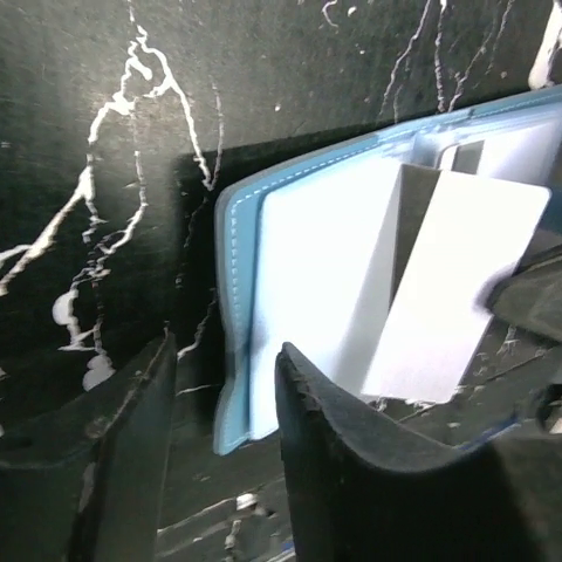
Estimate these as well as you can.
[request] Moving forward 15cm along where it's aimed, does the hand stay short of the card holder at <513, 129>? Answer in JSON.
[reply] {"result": false}
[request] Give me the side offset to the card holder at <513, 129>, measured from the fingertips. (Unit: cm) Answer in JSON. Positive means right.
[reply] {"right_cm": 9.7}
